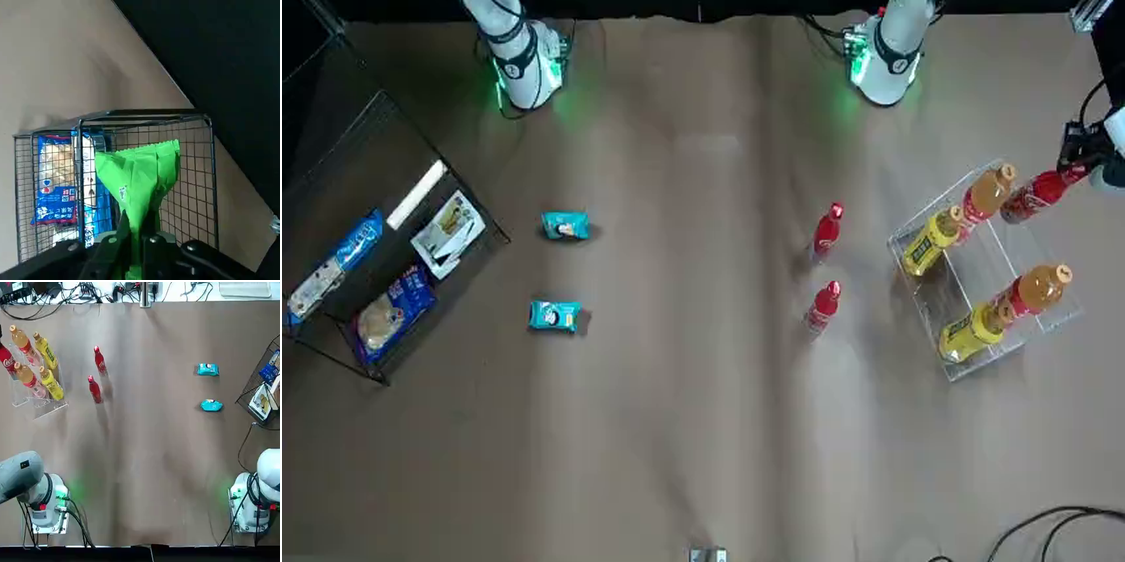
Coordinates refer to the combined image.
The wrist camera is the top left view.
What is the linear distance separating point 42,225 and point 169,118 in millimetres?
468

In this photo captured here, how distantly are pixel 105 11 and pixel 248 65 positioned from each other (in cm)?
39.0

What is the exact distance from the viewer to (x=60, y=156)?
1.663ft

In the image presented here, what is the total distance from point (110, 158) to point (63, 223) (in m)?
0.452

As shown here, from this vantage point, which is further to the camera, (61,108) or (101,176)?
(61,108)

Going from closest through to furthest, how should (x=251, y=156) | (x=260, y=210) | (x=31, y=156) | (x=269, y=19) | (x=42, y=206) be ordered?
(x=269, y=19), (x=42, y=206), (x=31, y=156), (x=251, y=156), (x=260, y=210)

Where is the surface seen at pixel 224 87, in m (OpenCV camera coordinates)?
(0.213, -0.133, 0.558)

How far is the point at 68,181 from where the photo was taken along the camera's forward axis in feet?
1.657

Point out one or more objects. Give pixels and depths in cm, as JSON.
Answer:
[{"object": "green chips", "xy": [139, 181], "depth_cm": 12.8}]

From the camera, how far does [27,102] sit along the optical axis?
0.522 metres

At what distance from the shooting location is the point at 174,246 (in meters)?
0.106

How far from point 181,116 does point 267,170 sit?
2.006ft

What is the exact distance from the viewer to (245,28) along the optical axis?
407 millimetres

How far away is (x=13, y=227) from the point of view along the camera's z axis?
50.8cm

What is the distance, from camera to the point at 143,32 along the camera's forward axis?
0.629 metres

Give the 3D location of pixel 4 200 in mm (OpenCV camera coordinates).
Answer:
(-293, 131, 502)

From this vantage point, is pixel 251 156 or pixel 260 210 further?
pixel 260 210

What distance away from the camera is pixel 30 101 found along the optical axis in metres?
0.525
